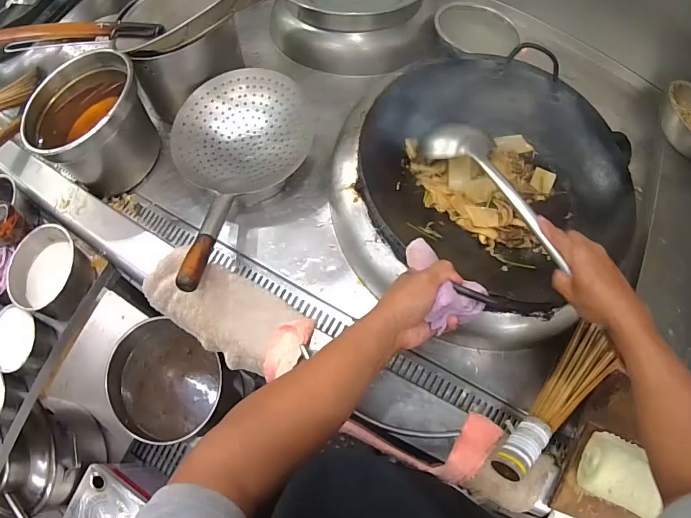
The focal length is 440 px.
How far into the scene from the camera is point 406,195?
65.5cm

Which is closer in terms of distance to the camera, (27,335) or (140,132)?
(27,335)

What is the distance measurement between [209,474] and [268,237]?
47.7 centimetres

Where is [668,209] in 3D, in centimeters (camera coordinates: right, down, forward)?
(64.6, -11.3, 71.1)

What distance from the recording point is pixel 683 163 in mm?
746

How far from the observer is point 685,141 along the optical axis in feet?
2.408

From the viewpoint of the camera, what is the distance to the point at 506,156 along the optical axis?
2.297 feet

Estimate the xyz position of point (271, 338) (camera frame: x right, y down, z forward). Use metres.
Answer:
(-0.106, 0.113, 0.620)

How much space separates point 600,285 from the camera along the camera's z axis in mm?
415

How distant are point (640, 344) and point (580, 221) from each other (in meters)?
0.323

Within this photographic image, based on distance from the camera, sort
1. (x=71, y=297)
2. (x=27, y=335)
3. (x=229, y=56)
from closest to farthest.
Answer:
(x=27, y=335) < (x=71, y=297) < (x=229, y=56)

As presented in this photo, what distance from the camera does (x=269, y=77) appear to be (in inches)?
30.02

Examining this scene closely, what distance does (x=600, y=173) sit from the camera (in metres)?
0.643

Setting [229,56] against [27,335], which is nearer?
[27,335]

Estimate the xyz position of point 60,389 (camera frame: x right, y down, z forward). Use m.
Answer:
(-0.889, 0.388, 1.126)

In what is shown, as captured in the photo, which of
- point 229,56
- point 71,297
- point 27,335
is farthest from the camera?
point 229,56

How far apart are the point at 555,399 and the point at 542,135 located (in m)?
0.443

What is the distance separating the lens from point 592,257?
441 millimetres

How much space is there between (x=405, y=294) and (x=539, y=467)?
347 millimetres

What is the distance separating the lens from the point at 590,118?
65.8cm

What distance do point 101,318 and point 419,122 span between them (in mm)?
1135

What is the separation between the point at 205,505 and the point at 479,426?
40.7 cm
